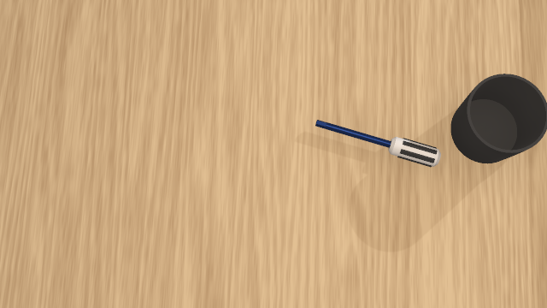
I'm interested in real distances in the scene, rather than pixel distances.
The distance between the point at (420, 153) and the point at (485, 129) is 7.5 centimetres.
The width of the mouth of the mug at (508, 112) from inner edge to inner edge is 6.7 centimetres.
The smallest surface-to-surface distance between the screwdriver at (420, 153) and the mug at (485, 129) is 2.0 centimetres.
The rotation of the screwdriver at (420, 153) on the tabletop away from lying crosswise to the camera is 17 deg.
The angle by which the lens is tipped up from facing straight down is 12 deg.
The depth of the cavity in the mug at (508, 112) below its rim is 5.9 centimetres.
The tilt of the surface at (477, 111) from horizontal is 0 deg.
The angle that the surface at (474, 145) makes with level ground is 88 deg.
